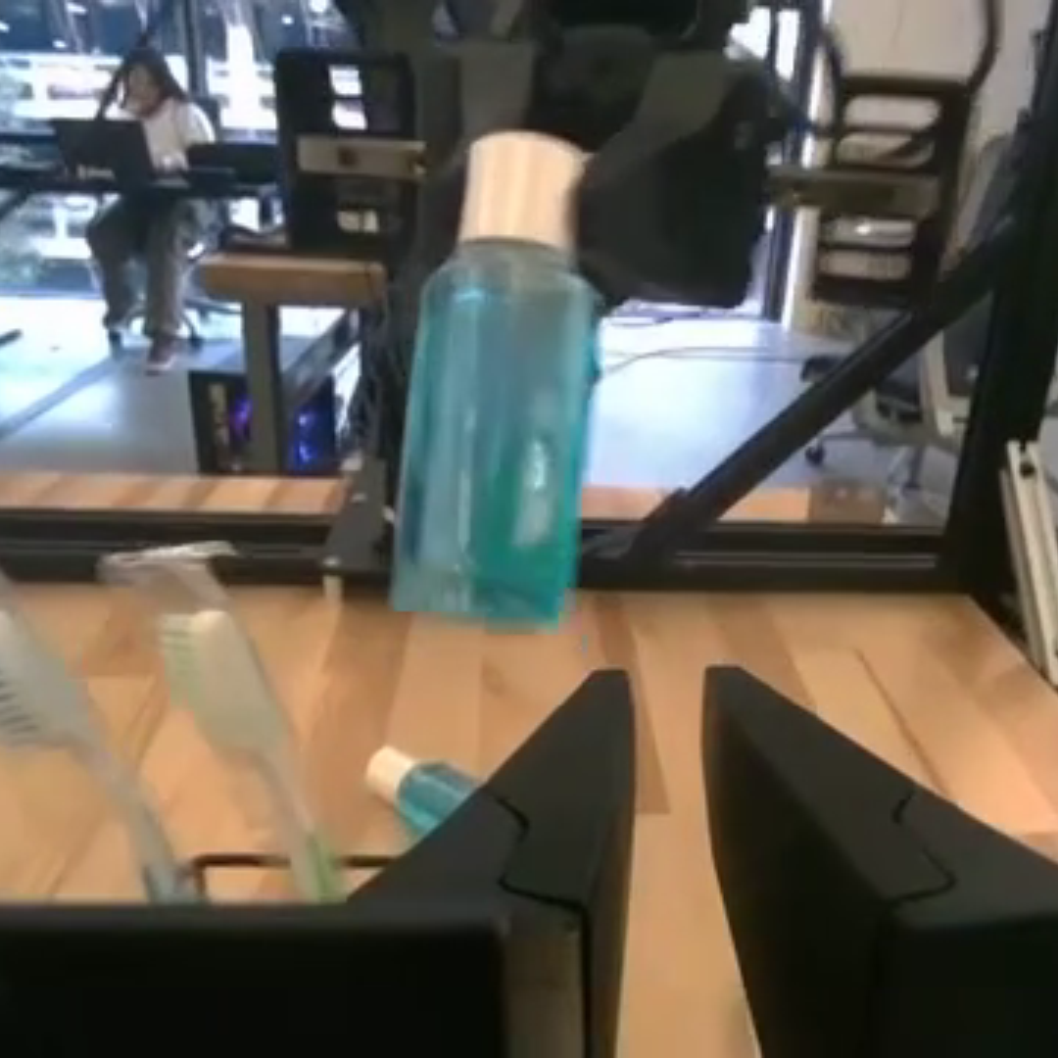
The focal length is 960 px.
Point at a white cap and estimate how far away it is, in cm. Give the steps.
Position in the image: (527, 163)
Endpoints: (465, 184), (570, 195)
Span in the image = sqrt((570 - 465)^2 + (195 - 184)^2) = 106 px
True span ≈ 2.0 cm
Distance = focal length * true span / span in the image = 960 * 2.0 / 106 = 18.1 cm
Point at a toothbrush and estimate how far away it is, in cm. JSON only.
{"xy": [16, 689], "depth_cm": 17.7}
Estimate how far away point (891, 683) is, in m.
0.525
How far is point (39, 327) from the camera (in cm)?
397.5
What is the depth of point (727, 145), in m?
0.226
